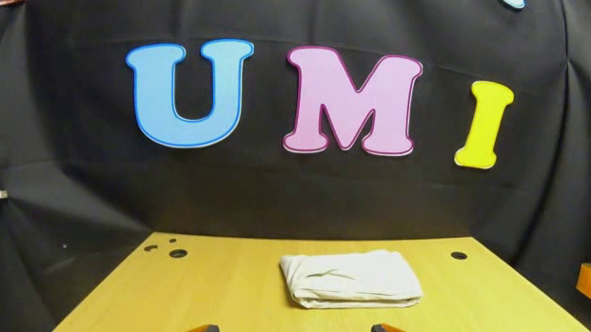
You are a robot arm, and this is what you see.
Q1. Is the camera closer to point (117, 82) than to point (187, 204)?
A1. yes

Q2. Camera-to-point (157, 312) range?
A2. roughly 0.520 metres

Q3. Camera-to-point (248, 149) range?
A3. roughly 0.795 metres

